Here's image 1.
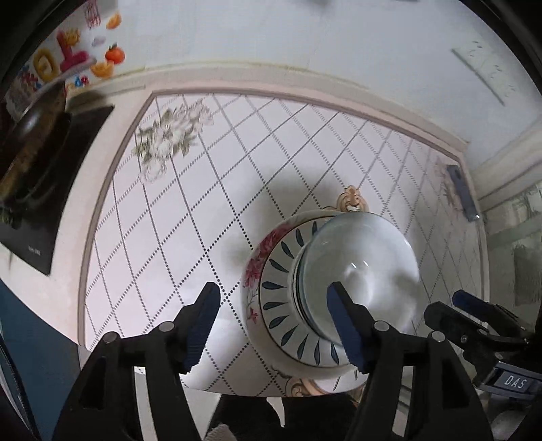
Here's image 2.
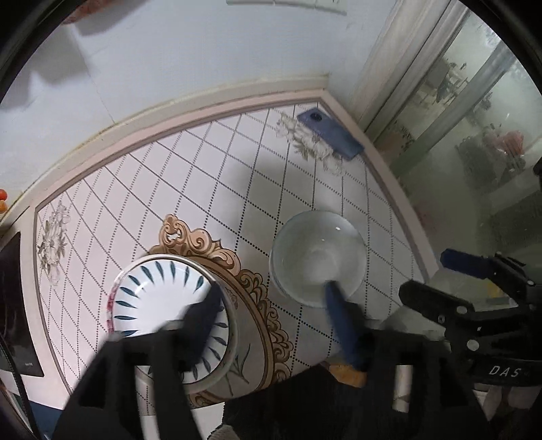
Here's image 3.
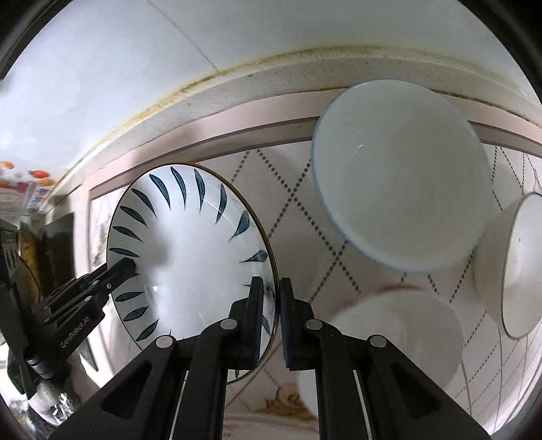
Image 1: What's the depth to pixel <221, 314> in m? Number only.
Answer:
0.247
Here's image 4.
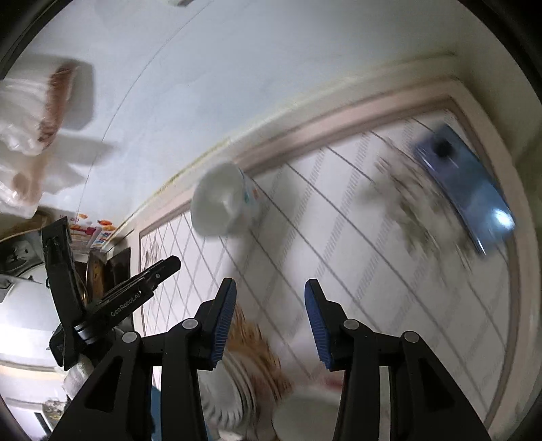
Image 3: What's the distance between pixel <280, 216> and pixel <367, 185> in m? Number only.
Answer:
0.077
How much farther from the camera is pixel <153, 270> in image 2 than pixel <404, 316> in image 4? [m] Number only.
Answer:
0.089
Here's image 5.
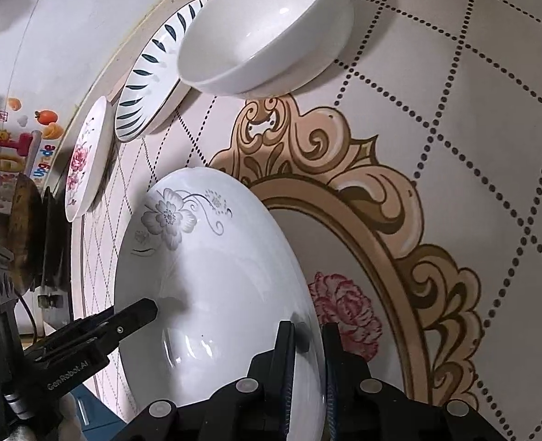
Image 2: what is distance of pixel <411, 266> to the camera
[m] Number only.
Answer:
0.370
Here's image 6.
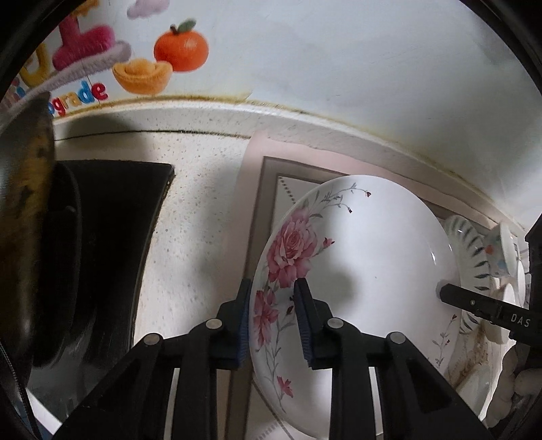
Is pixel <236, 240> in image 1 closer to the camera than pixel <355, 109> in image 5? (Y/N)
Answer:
N
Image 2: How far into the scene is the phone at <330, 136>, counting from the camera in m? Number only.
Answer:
0.435
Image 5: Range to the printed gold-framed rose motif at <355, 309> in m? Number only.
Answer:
0.131
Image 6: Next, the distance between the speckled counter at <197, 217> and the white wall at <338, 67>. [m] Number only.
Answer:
0.240
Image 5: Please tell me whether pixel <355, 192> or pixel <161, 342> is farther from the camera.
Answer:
pixel <161, 342>
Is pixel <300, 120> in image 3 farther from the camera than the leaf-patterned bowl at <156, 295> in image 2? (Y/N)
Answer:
N
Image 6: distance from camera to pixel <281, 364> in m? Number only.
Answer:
0.099
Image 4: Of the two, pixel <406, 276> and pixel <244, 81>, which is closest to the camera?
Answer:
pixel <406, 276>
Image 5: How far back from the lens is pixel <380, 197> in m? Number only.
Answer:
0.131
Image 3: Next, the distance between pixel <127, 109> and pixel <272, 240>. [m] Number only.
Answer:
0.232
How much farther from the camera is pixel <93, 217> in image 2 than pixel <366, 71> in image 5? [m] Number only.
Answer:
0.164
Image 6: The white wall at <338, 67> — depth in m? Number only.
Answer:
0.169
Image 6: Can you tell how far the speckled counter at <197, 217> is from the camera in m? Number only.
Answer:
0.235
